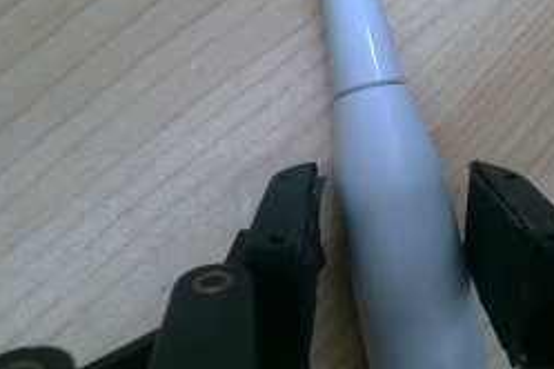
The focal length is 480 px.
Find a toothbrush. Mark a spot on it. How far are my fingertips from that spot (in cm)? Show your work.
Where the fingertips would meet: at (384, 207), depth: about 11.4 cm
Toothbrush: at (430, 367), depth: about 8.2 cm
Ahead = object depth - fingertip depth = 8.2 - 11.4 = -3.2 cm
Right of the fingertips: about 0.5 cm
Down from the fingertips: about 2.5 cm
Straight-line distance = sqrt(ahead^2 + right^2 + down^2) = sqrt((-3.2)^2 + 0.5^2 + 2.5^2) = 4.1 cm
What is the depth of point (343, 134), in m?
0.091
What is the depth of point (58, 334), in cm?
10.8
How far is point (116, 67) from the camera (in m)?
0.112
